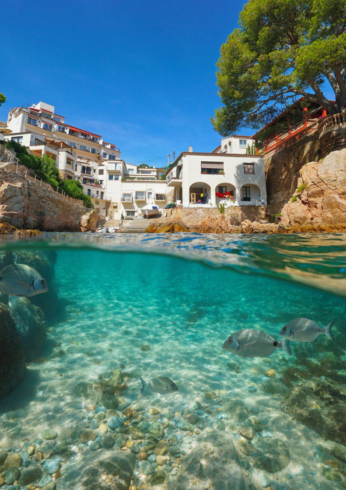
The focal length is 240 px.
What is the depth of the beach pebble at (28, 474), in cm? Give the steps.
Endpoints: (17, 482), (41, 469)
True size ≈ 36.4 cm
Size in the image = √((41 − 17)² + (482 − 469)²) = 27 px
Depth = focal length × true size ÷ size in the image = 240 × 36.4 ÷ 27 = 323.6 cm
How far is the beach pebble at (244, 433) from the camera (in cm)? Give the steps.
Endpoints: (237, 431), (253, 431)
True size ≈ 28.5 cm
Size in the image = 253 − 237 = 16 px
Depth = focal length × true size ÷ size in the image = 240 × 28.5 ÷ 16 = 427.5 cm
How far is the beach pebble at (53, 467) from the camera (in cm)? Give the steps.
Endpoints: (42, 466), (61, 466)
True size ≈ 26.7 cm
Size in the image = 61 − 42 = 19 px
Depth = focal length × true size ÷ size in the image = 240 × 26.7 ÷ 19 = 337.3 cm
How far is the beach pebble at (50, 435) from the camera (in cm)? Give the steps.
Endpoints: (41, 435), (57, 433)
True size ≈ 28.1 cm
Size in the image = √((57 − 41)² + (435 − 433)²) = 16 px
Depth = focal length × true size ÷ size in the image = 240 × 28.1 ÷ 16 = 421.5 cm
